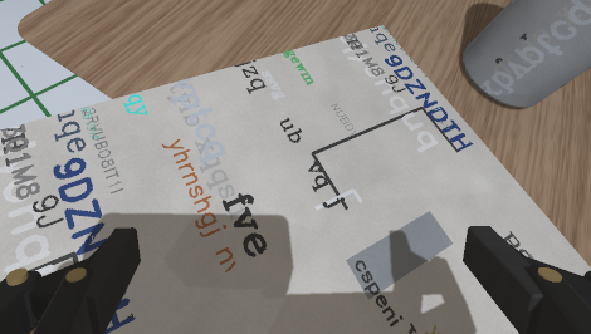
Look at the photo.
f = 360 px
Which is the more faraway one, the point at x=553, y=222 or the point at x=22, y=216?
point at x=553, y=222
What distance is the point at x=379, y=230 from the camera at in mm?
172
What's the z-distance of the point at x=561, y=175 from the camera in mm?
220
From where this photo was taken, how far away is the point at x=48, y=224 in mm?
132
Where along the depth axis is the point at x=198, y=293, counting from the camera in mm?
139
